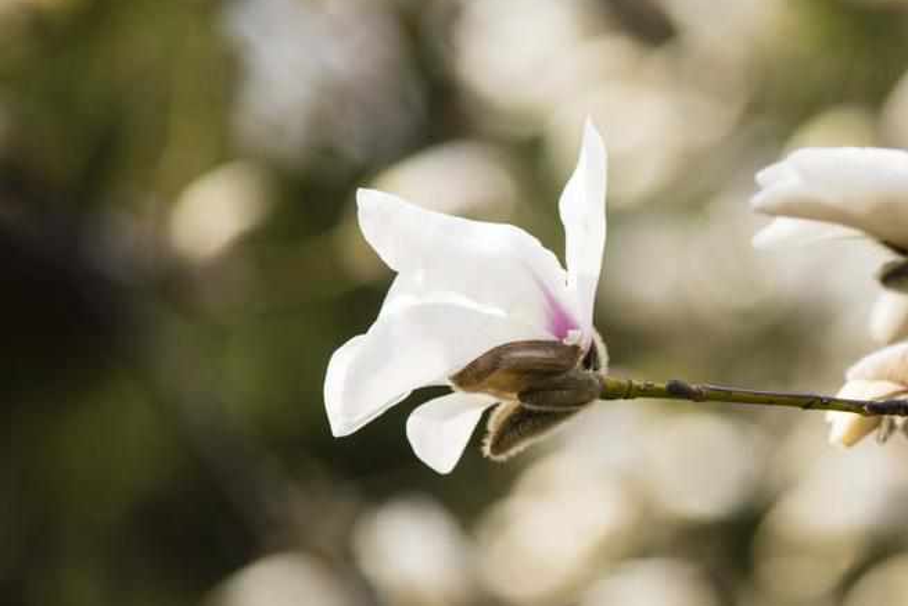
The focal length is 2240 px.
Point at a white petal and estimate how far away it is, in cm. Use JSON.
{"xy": [465, 257], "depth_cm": 41.0}
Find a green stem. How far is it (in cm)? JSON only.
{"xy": [729, 395], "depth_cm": 40.1}
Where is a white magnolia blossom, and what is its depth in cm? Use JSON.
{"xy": [473, 318], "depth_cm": 41.3}
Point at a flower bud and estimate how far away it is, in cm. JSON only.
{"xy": [892, 215], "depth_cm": 39.6}
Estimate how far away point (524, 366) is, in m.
0.41
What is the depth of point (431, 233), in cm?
40.9
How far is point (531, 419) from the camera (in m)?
0.42
